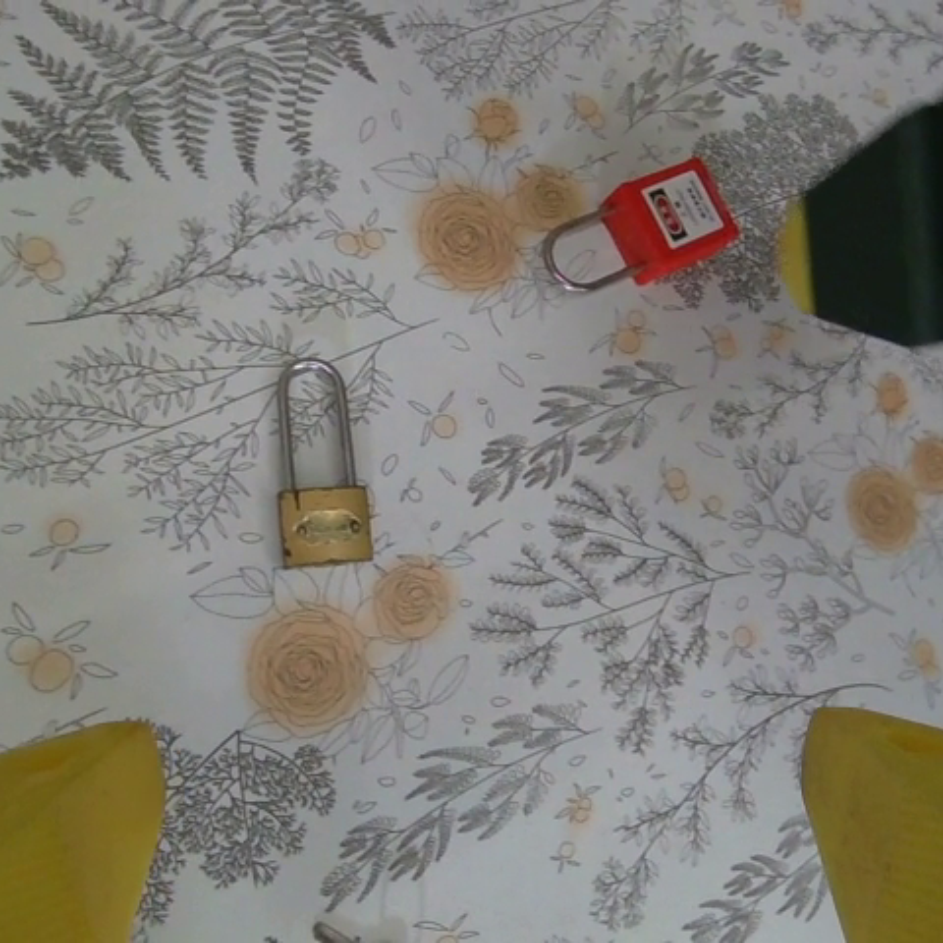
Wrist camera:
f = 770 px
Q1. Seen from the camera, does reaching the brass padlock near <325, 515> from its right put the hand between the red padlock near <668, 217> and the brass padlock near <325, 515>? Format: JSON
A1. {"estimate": "yes"}

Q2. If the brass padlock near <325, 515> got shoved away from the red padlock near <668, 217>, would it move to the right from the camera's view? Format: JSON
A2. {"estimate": "no"}

